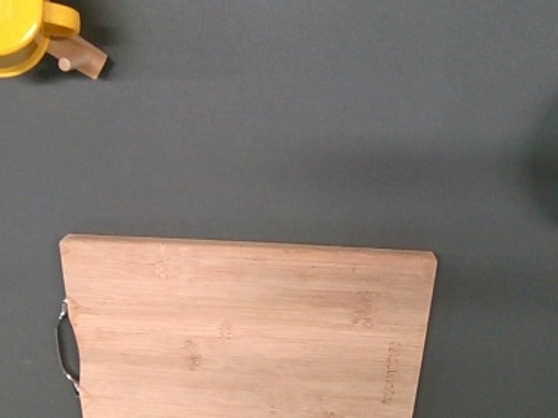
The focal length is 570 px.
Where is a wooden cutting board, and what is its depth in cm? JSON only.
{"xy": [231, 352], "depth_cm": 53.5}
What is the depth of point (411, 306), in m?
0.499
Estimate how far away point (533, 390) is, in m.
0.539
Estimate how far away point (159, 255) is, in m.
0.502
